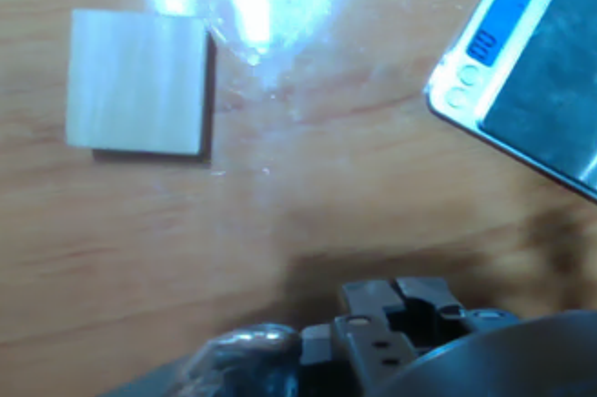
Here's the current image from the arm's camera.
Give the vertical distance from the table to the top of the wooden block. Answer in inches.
2.2 inches

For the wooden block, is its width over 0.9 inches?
yes

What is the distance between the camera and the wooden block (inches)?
14.2 inches

